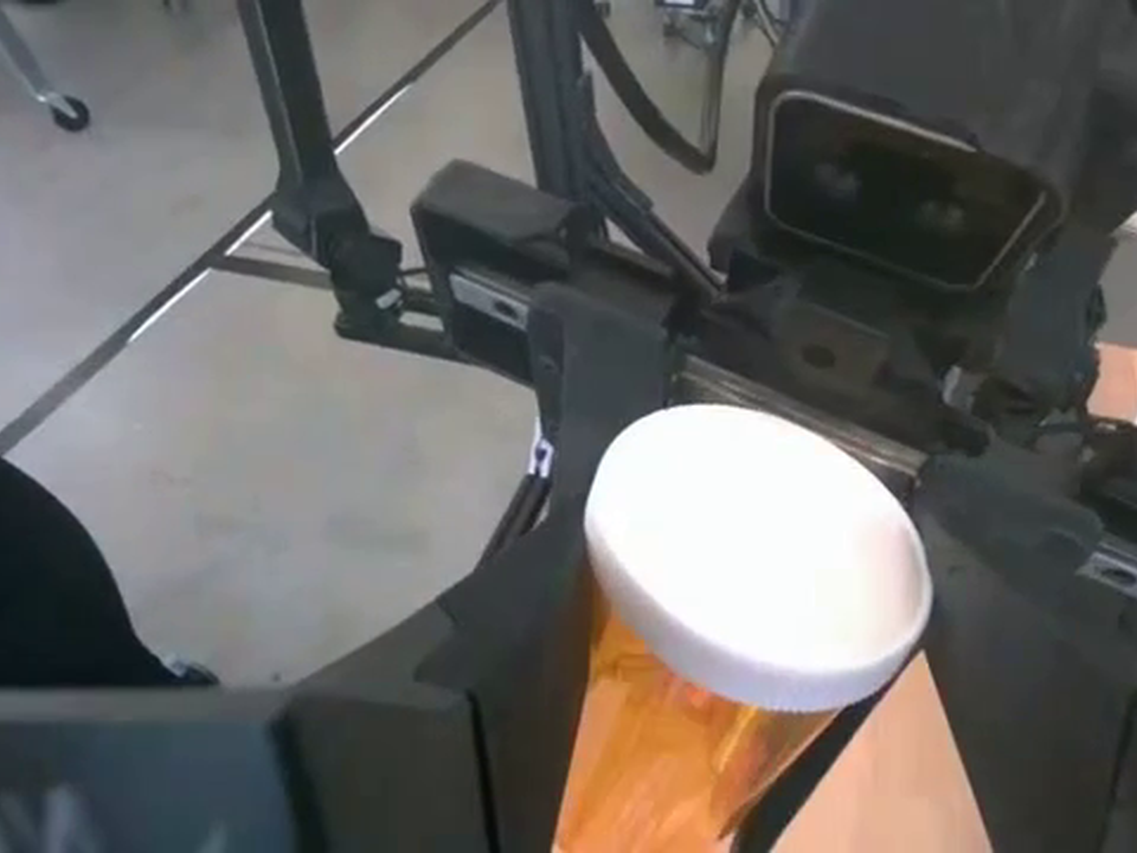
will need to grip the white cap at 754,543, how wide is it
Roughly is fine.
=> around 4 cm
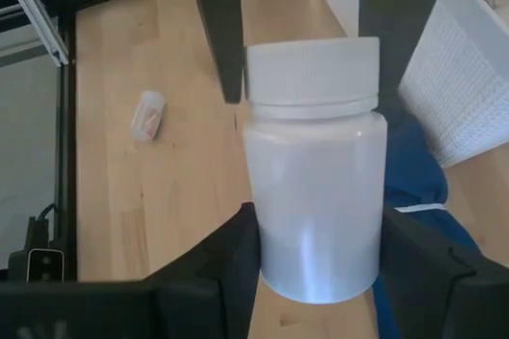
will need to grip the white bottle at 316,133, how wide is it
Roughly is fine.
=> around 4 cm
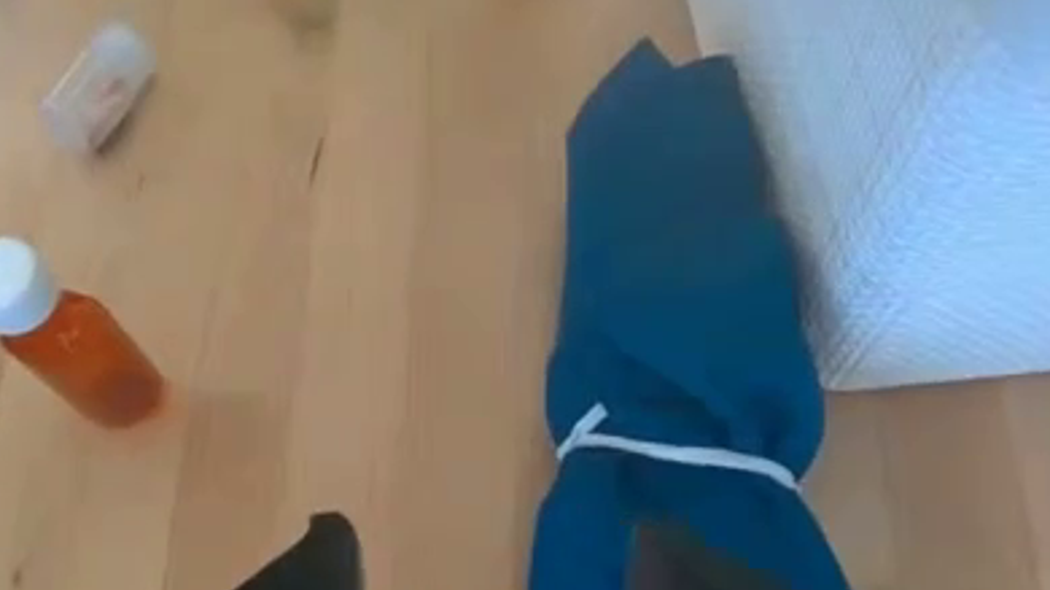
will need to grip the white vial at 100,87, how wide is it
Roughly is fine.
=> around 3 cm
